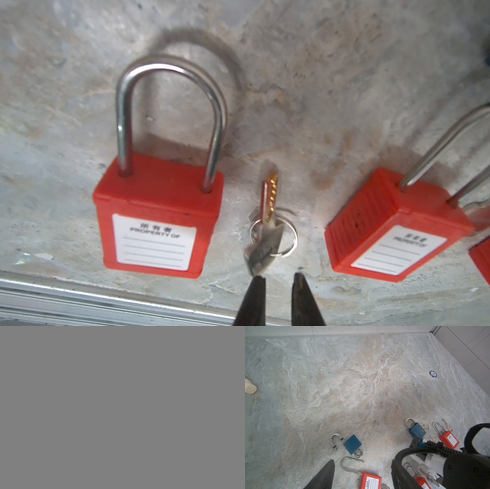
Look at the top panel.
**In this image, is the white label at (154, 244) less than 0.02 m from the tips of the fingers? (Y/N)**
N

